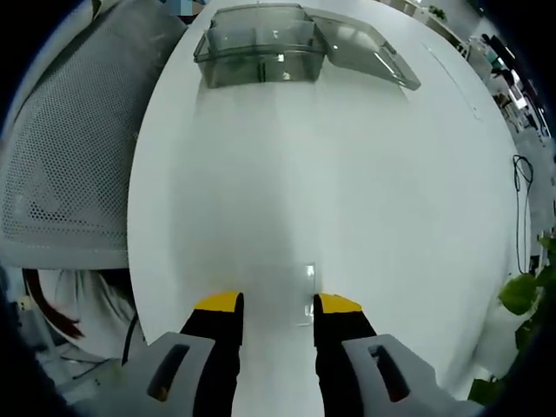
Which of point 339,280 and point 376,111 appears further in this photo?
point 376,111

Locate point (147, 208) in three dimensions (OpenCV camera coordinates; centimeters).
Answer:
(-11.0, -0.3, 12.6)

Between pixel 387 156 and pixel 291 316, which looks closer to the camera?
pixel 291 316

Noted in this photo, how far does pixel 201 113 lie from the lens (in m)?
0.140

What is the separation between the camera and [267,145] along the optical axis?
0.442 feet

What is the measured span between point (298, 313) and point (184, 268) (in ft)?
0.293

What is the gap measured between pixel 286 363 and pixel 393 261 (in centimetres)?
11.8

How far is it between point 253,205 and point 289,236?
0.033 m

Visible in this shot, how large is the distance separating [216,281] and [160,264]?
50mm

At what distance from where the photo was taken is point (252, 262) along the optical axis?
0.398 ft

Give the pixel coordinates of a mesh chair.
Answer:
[61, 156]

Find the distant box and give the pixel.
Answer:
[261, 43]

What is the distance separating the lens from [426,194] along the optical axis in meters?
0.131

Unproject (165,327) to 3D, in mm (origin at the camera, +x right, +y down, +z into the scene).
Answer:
(-95, 97, 111)

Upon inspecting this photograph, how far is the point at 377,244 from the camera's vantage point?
4.89 inches

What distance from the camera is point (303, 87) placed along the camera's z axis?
0.478ft

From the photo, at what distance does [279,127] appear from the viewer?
5.42 inches

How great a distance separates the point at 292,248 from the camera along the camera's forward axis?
0.405ft
